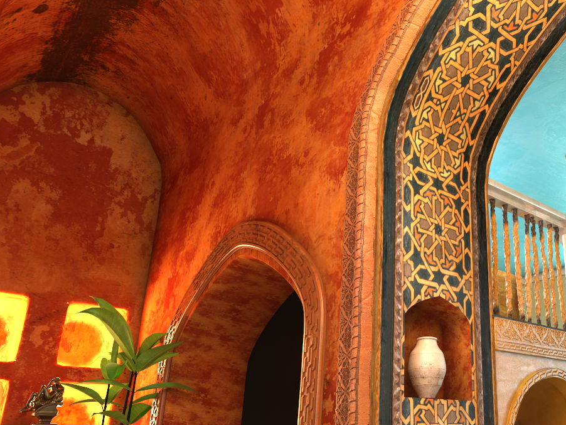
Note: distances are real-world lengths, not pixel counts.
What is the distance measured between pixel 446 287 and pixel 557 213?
181 centimetres

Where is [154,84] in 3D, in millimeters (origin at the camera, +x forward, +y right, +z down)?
(6938, -1479, -1479)

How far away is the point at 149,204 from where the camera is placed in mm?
7366

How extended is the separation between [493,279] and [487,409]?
3.44ft

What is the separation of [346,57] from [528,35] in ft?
4.38

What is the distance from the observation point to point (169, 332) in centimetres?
575

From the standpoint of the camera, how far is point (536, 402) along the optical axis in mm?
4295

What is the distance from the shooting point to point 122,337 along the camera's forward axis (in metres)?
5.32

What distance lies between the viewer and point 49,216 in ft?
22.1

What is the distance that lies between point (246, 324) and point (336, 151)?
2.56 m

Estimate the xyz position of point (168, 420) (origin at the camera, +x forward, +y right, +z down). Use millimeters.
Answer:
(5418, -1063, 2032)

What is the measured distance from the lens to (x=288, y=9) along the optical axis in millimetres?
4927

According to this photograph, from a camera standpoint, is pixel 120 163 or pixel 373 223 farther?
pixel 120 163

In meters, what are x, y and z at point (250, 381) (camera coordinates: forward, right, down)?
(5.80, -0.31, 1.81)

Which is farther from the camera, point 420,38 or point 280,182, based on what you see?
point 280,182

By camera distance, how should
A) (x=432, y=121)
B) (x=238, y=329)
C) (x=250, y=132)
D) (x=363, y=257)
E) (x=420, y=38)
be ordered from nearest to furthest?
1. (x=363, y=257)
2. (x=420, y=38)
3. (x=432, y=121)
4. (x=250, y=132)
5. (x=238, y=329)

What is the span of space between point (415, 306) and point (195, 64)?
391 centimetres

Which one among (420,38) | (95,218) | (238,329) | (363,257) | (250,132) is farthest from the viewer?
(95,218)

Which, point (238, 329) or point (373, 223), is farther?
point (238, 329)

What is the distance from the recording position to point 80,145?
23.6 ft

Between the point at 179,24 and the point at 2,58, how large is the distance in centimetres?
170

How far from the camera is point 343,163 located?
3.77 metres

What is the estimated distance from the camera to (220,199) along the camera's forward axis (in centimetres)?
562
